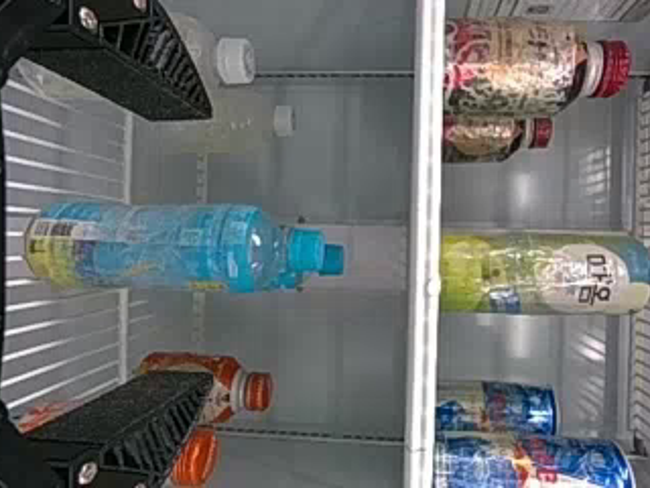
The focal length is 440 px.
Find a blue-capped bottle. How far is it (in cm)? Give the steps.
Pixel: (216, 249)
Endpoints: (27, 243), (323, 251)
Span in the image = √((323 - 27)² + (251 - 243)²) = 296 px
True span ≈ 20.7 cm
Distance from the camera = focal length × true span / span in the image = 440 × 20.7 / 296 = 30.8 cm
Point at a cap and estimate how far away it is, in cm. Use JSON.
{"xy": [334, 261], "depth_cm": 42.9}
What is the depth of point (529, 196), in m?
0.58
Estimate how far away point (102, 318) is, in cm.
40.0
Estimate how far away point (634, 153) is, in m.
0.55
